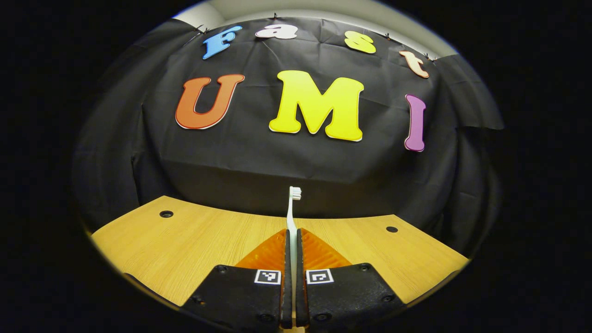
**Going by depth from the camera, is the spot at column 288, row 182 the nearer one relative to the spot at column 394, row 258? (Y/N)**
N

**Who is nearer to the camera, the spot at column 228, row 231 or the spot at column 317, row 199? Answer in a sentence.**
The spot at column 228, row 231 and the spot at column 317, row 199 differ in depth, and the closer of them is the spot at column 228, row 231.

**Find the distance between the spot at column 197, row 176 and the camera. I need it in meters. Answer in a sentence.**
From where the picture was taken, the spot at column 197, row 176 is about 0.461 metres away.

